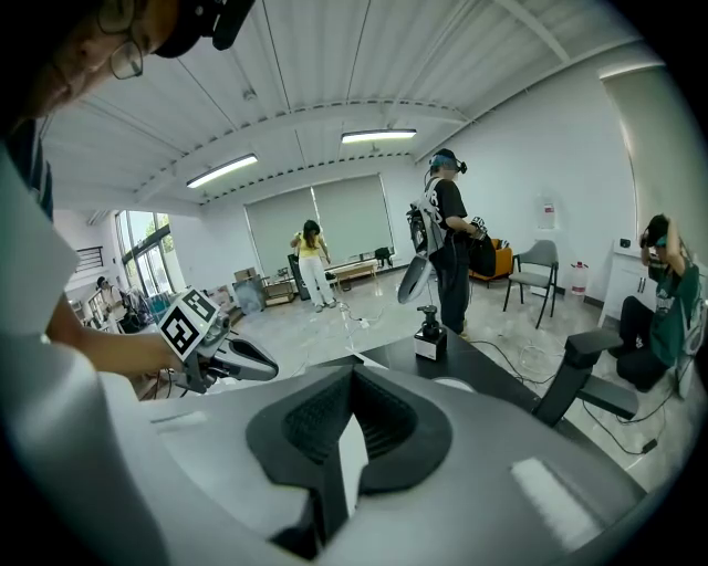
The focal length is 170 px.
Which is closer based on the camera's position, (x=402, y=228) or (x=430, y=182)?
(x=430, y=182)

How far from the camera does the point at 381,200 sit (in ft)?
13.37

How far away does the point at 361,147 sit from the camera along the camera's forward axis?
2994 mm

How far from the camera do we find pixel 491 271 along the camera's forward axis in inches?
45.13

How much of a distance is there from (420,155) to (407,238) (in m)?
2.17

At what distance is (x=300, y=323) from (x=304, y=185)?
3.21 m

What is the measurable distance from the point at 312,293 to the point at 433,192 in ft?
8.03

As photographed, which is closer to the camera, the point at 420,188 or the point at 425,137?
the point at 425,137

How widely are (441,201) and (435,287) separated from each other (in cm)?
206.0

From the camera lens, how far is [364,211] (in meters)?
4.09

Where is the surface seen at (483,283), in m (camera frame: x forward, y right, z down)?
(2.370, 2.179, 0.025)

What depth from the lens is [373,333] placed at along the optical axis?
6.393 ft

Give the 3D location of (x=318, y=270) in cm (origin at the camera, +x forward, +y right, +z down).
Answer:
(284.5, -61.0, -20.4)

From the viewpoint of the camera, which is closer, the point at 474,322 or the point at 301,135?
the point at 474,322

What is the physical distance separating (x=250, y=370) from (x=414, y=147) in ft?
15.92

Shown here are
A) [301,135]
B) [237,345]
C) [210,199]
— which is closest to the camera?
[237,345]

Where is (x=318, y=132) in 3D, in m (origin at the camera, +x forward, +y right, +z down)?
(2.154, -0.576, -2.456)

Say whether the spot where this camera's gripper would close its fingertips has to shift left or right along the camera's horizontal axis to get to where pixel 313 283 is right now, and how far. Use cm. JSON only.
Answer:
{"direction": "left", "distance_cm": 69.4}

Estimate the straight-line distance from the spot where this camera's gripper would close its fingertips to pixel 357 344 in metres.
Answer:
1.82

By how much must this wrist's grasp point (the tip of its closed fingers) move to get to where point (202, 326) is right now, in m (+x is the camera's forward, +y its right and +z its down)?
(0.072, -0.199, 0.008)

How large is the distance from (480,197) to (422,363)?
345.3 centimetres

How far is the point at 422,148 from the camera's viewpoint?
10.490 feet

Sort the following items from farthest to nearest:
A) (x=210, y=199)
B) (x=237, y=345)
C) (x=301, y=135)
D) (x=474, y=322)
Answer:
(x=210, y=199), (x=301, y=135), (x=474, y=322), (x=237, y=345)

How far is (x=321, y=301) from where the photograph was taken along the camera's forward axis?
3.02m

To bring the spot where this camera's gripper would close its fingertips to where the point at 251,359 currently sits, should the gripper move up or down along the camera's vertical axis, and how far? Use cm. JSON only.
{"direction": "down", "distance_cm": 7.5}

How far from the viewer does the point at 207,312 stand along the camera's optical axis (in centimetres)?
20.7

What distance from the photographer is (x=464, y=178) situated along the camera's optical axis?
2.63 m
